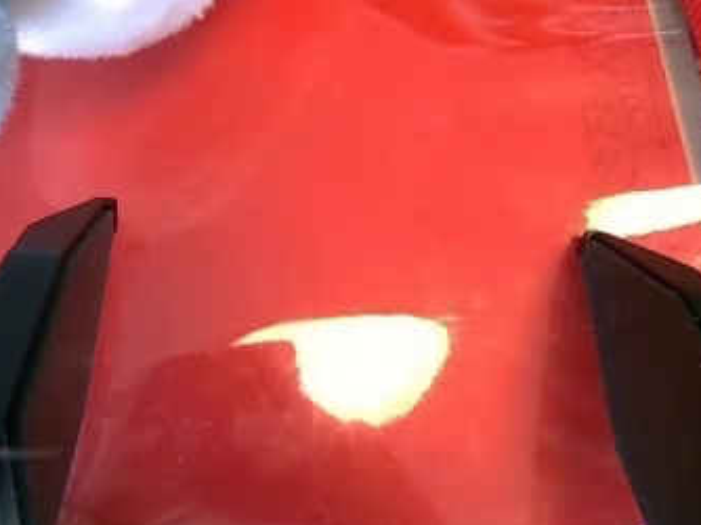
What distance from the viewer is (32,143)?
5.68 inches

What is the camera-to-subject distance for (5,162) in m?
0.143

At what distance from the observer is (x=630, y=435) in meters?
0.114

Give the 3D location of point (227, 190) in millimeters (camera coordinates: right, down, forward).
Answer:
(-22, -13, 145)

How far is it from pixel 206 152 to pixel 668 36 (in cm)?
8.9

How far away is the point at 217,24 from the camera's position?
153mm

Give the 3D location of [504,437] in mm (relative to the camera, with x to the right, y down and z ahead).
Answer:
(24, 28, 137)

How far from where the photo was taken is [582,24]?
0.158 meters

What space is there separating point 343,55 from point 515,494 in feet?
0.271

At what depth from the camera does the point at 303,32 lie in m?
0.155

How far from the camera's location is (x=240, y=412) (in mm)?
133

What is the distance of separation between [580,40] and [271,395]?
87mm

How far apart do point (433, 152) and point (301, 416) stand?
2.07 inches

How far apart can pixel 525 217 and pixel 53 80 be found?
0.291 feet

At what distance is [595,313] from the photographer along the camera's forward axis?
12.6cm

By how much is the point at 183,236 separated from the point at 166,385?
0.026 meters

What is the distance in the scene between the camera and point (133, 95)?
148 millimetres

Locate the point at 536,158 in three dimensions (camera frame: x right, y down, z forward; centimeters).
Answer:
(3.3, -1.9, 15.1)
